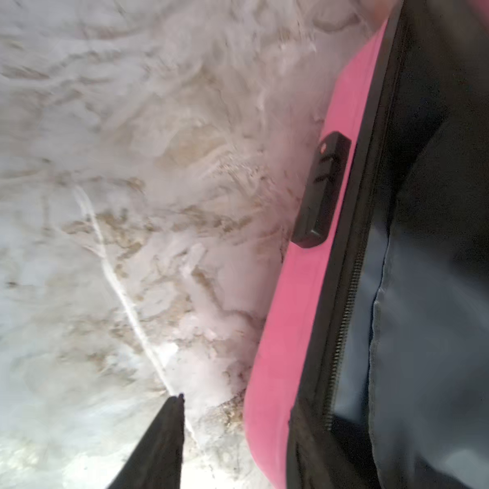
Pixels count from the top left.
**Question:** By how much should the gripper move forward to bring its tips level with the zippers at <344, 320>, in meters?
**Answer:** 0.050

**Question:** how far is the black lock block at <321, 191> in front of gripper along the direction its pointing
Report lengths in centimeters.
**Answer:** 11.3

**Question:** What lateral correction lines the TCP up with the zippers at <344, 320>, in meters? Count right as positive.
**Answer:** 0.054

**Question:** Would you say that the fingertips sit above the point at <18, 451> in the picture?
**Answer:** yes

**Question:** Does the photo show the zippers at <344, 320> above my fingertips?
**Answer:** yes

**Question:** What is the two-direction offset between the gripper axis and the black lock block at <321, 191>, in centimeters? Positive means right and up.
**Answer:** 5.3, 4.1

